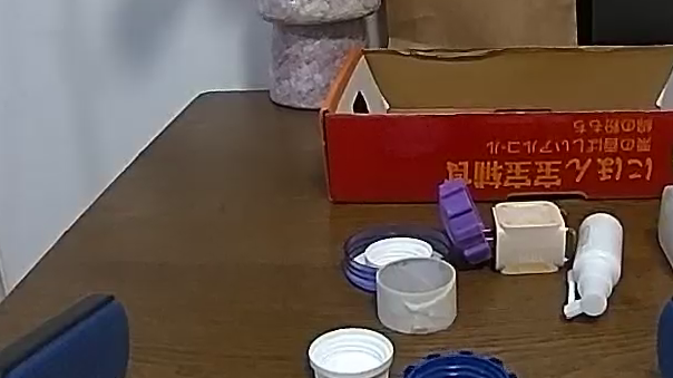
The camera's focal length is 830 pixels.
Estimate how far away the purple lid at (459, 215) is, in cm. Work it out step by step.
True size ≈ 5.6 cm
Endpoints: (445, 180), (479, 265)
Size in the image = √((479 − 445)² + (265 − 180)²) = 92 px
Distance from the camera = focal length × true size / size in the image = 830 × 5.6 / 92 = 50.5 cm
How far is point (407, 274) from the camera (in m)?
0.463
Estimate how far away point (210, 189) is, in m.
0.666
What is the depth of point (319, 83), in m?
0.867
